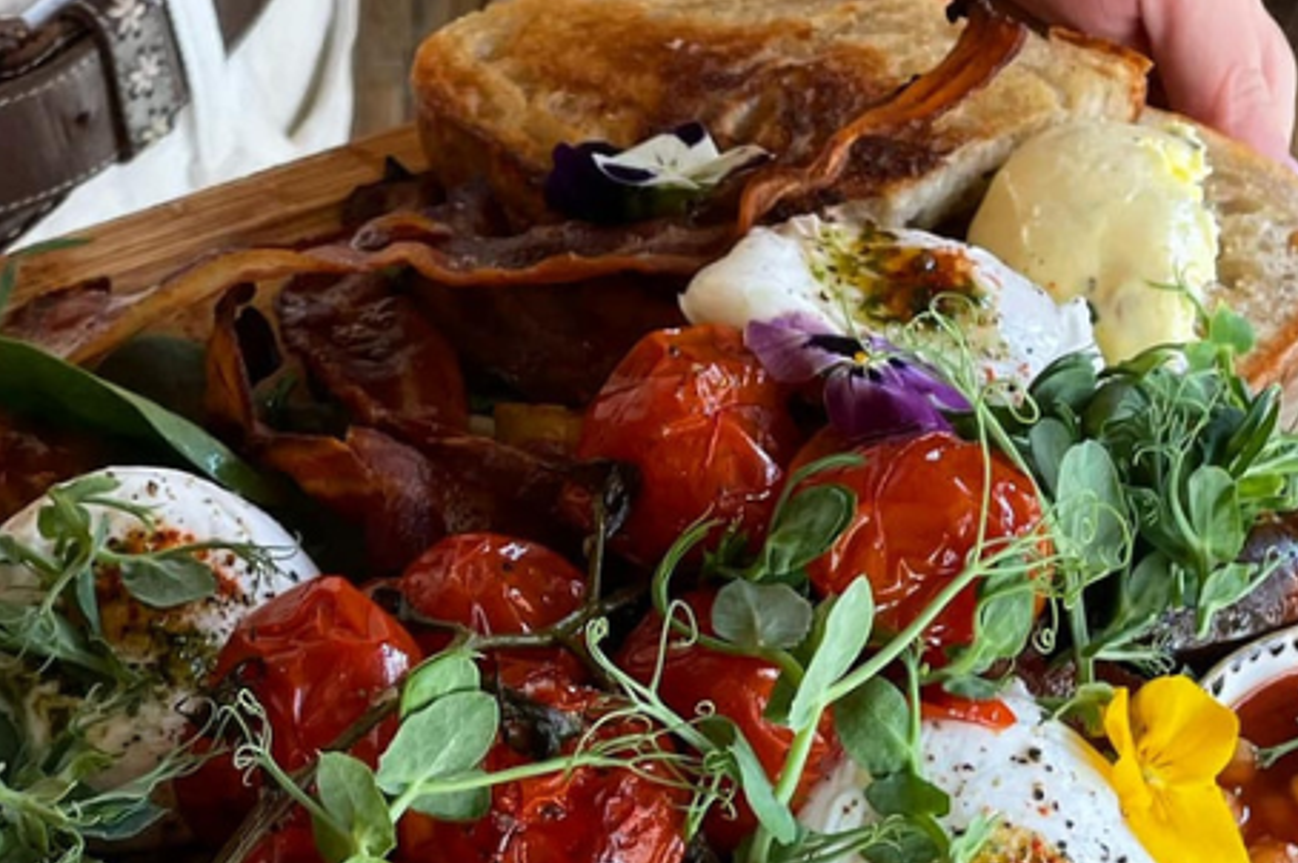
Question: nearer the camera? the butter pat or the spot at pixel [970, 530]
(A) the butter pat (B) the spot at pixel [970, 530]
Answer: B

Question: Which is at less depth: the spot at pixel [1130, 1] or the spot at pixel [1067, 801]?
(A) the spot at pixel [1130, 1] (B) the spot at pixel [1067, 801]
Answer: B

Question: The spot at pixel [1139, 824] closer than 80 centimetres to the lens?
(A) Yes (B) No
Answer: A

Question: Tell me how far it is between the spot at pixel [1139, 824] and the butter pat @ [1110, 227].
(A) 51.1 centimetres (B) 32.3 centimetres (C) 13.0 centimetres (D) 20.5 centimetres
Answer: C

